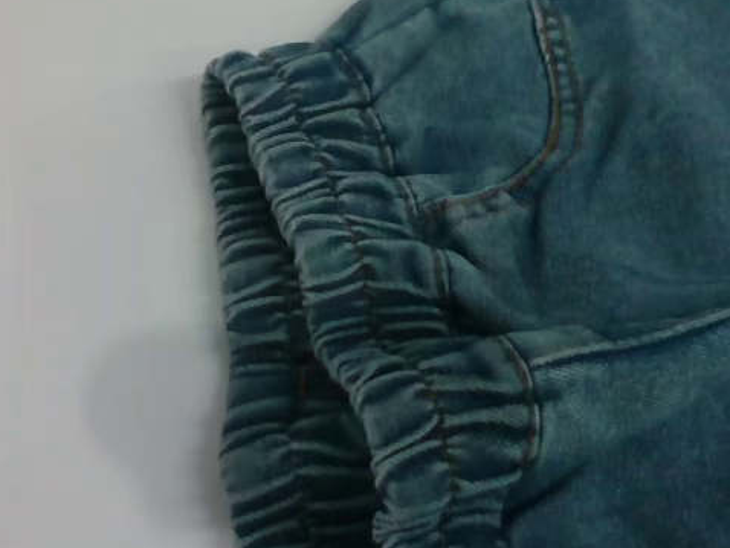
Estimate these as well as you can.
Operator: What depth would a depth sensor at the camera report for the ruffled waistband at x=355, y=390?
Robot: 22.9 centimetres
Operator: From where this photo was taken, how far away is the surface at x=629, y=304?
Robot: 26.6 centimetres
Operator: Roughly how much farther back than the surface at x=19, y=501 is the surface at x=585, y=12?
Robot: 10.0 centimetres
Operator: From this vantage point, how far off is the surface at x=651, y=382?
Robot: 25.2 centimetres
